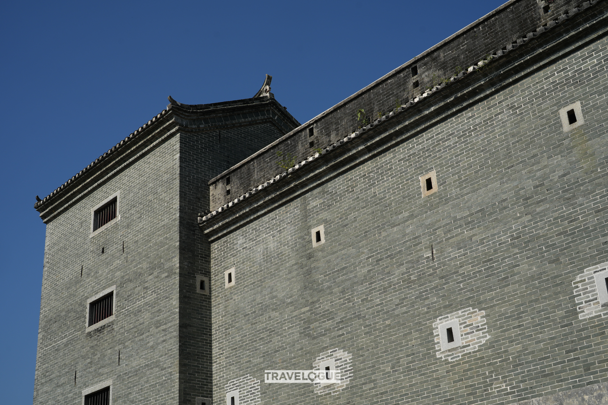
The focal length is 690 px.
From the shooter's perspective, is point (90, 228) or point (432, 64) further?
point (90, 228)

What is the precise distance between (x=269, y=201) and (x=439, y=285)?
5.62m

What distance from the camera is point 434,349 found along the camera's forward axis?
12.5 m

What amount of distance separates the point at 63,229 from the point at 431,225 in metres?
13.5

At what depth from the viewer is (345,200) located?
15.2 m

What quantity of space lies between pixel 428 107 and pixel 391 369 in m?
5.23

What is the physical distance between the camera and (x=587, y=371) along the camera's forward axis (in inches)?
413

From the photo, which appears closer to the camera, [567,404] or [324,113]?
[567,404]

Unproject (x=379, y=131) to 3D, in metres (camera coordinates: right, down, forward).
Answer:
(1.62, -1.52, 14.73)

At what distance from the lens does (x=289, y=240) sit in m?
16.2

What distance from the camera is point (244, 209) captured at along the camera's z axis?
17594 mm

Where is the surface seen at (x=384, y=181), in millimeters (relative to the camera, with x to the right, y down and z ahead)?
(1686, -450, 14484)

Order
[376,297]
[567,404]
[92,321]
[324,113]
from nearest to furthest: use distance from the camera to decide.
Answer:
[567,404] < [376,297] < [324,113] < [92,321]

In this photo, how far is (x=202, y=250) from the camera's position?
59.9ft

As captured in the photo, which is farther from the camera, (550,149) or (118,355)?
(118,355)

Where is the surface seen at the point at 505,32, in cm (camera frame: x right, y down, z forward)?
(379, -321, 1300)

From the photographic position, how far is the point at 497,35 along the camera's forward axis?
13125mm

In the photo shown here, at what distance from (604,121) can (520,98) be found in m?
1.69

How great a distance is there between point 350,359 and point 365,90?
591 cm

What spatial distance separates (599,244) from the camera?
35.7 ft

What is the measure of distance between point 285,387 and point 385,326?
9.88 feet

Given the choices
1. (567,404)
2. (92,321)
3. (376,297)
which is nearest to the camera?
(567,404)

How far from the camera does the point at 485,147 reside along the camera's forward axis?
12867 millimetres
